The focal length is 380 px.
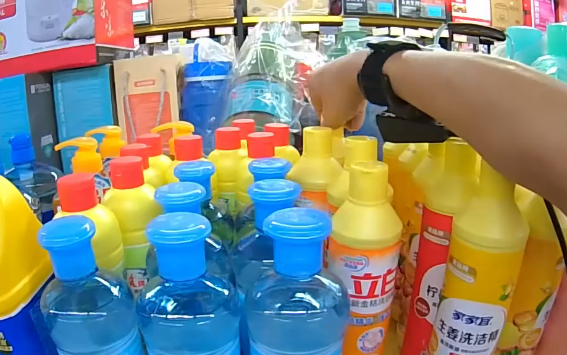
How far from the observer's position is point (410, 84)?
25.2 cm

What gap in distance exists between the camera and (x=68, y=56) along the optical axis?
1.832ft

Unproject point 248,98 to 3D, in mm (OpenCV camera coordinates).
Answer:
(-53, -123, 580)

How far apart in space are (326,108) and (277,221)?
190 millimetres

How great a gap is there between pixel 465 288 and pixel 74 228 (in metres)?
0.25

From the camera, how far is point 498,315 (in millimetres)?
225

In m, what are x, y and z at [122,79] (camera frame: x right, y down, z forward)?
(-0.296, -0.182, 0.640)

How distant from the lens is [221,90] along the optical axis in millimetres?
647

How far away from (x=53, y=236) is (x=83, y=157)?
0.733 ft

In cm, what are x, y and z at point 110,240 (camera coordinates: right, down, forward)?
(-12.4, 4.5, 25.0)

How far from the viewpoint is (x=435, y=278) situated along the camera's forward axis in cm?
29.1

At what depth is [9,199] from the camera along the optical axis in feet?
0.65

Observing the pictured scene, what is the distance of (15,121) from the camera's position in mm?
543

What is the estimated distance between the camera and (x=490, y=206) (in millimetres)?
228

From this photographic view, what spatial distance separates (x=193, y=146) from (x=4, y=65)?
51.3 centimetres

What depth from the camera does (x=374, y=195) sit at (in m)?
0.26
